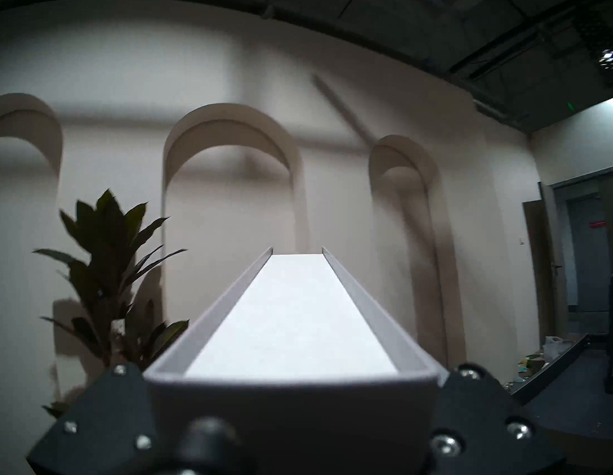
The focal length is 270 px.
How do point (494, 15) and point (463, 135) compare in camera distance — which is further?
point (494, 15)

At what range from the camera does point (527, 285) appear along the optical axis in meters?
2.93

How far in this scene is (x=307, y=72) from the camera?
1.82 m

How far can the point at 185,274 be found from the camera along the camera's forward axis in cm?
144.9

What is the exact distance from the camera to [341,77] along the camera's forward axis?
194.1cm

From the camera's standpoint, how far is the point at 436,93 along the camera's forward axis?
2438mm

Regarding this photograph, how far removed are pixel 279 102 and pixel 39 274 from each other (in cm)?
164.5

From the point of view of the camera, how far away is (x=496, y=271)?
2.31m

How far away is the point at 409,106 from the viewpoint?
2214 millimetres

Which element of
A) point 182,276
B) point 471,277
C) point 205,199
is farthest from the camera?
point 471,277

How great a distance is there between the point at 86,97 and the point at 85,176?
1.483 ft

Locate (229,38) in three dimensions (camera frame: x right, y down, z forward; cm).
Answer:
(-49.0, -127.9, 160.7)

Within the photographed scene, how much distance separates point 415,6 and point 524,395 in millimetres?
4842

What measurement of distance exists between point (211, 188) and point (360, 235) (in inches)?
38.03

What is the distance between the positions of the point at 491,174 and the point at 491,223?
554 mm

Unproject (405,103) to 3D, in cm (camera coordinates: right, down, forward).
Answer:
(83.3, -112.7, 219.8)

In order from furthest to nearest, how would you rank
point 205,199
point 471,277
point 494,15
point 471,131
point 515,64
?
1. point 515,64
2. point 494,15
3. point 471,131
4. point 471,277
5. point 205,199

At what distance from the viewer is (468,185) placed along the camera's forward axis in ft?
7.73

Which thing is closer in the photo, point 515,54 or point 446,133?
point 446,133

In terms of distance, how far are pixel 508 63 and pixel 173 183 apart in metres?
4.92

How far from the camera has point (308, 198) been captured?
1638 millimetres

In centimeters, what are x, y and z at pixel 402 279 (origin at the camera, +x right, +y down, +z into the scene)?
(75.1, 32.3, 208.8)

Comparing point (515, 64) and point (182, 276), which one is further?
point (515, 64)
